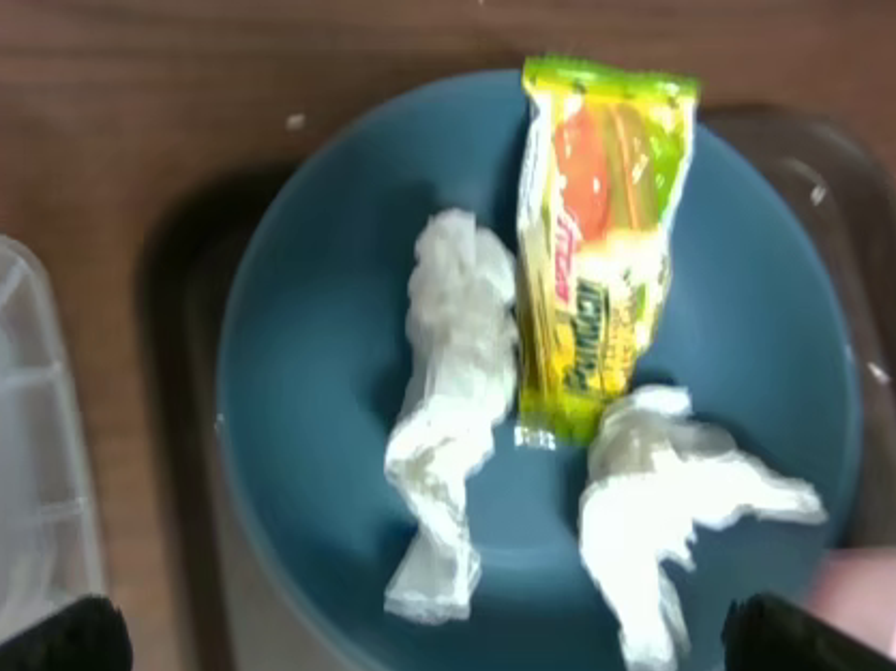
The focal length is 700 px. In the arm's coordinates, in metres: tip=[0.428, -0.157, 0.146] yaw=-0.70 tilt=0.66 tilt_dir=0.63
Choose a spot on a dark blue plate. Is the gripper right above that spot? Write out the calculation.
Dark blue plate: pixel (322, 322)
Spot straight below the gripper: (344, 562)
Error right in the image ≈ -0.009 m
Error up in the image ≈ 0.081 m
Image right, in the arm's axes = (cos(yaw), sin(yaw)) = (cos(-0.70), sin(-0.70)) = (0.765, -0.644)
Image up, in the arm's axes = (-sin(yaw), cos(yaw)) = (0.644, 0.765)
Move = error right * image right + error up * image up = -0.009 * (0.765, -0.644) + 0.081 * (0.644, 0.765) = (0.045, 0.068) m
New position = tip + move = (0.428, -0.157) + (0.045, 0.068) = (0.473, -0.089) m
Length of the move = sqrt(0.045^2 + 0.068^2) = 0.082 m
Lined up (within 0.02 m)? 0.082 >= 0.02, so no
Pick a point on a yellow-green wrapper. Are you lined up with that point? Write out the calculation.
Yellow-green wrapper: pixel (603, 245)
Spot straight below the gripper: (344, 562)
Error right in the image ≈ 0.083 m
Error up in the image ≈ 0.106 m
Image right, in the arm's axes = (cos(yaw), sin(yaw)) = (cos(-0.70), sin(-0.70)) = (0.765, -0.644)
Image up, in the arm's axes = (-sin(yaw), cos(yaw)) = (0.644, 0.765)
Move = error right * image right + error up * image up = 0.083 * (0.765, -0.644) + 0.106 * (0.644, 0.765) = (0.132, 0.028) m
New position = tip + move = (0.428, -0.157) + (0.132, 0.028) = (0.560, -0.129) m
Length of the move = sqrt(0.132^2 + 0.028^2) = 0.135 m
Lined up (within 0.02 m)? 0.135 >= 0.02, so no
